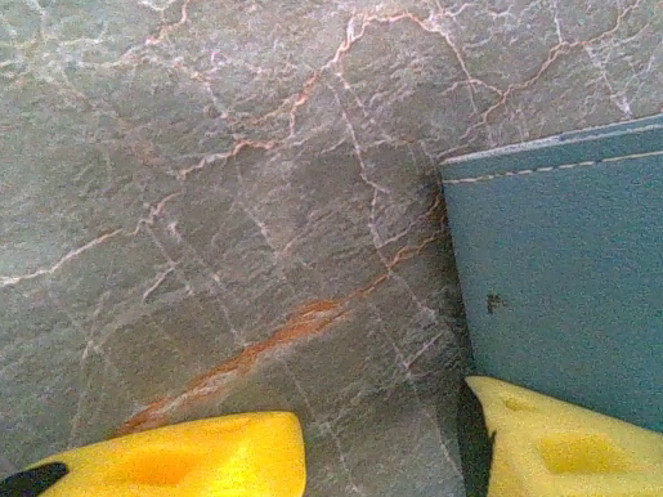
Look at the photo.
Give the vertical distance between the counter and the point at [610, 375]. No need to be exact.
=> It's 3 centimetres up.
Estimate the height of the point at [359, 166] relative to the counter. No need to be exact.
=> Its height is 0 centimetres.
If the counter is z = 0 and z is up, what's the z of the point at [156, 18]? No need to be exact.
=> It's 0 centimetres up.
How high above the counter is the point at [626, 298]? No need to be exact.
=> It's 3 centimetres up.
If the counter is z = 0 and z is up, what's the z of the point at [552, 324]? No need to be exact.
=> Its height is 2 centimetres.
